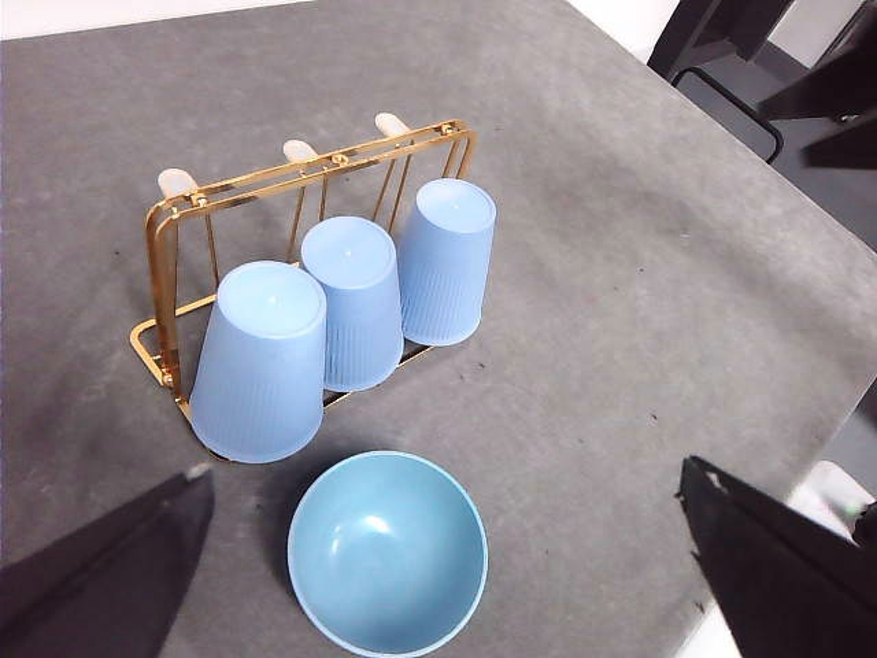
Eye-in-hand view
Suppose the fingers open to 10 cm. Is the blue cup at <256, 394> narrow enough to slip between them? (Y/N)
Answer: Y
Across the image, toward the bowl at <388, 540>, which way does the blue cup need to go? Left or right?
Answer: right
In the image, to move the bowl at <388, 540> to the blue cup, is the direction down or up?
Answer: up
